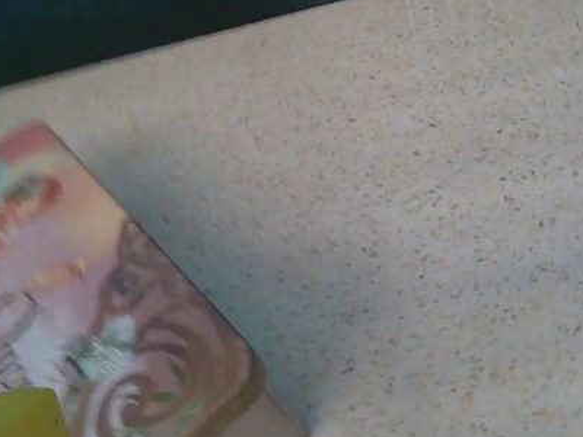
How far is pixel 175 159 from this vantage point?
17.10 inches

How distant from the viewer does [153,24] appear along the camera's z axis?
52.3 cm

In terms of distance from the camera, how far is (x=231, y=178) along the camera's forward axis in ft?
1.32

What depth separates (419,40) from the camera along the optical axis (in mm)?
437

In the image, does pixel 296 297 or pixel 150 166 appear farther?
pixel 150 166

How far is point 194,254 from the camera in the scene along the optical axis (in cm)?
37.0

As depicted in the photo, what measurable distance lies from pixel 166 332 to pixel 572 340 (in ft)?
0.61

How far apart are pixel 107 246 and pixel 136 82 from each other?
0.29m

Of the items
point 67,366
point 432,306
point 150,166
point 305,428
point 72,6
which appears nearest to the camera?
point 67,366

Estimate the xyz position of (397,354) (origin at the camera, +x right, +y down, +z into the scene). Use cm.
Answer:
(5.3, 6.8, 28.6)

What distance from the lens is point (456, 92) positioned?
38.8 centimetres

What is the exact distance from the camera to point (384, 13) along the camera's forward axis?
1.550 ft

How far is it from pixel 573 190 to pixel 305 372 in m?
0.18

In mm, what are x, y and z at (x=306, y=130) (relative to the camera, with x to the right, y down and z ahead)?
(12, -64, 411)

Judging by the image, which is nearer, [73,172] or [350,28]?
[73,172]

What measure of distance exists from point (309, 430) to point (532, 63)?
285 millimetres

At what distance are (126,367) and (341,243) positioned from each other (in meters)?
0.15

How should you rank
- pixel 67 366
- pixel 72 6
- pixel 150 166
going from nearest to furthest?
1. pixel 67 366
2. pixel 150 166
3. pixel 72 6

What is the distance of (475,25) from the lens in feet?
1.40

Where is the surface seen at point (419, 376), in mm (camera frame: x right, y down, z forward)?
(62, 77, 275)

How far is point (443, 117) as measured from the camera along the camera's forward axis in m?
0.38

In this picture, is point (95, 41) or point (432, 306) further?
point (95, 41)

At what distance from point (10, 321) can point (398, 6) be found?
1.236 feet
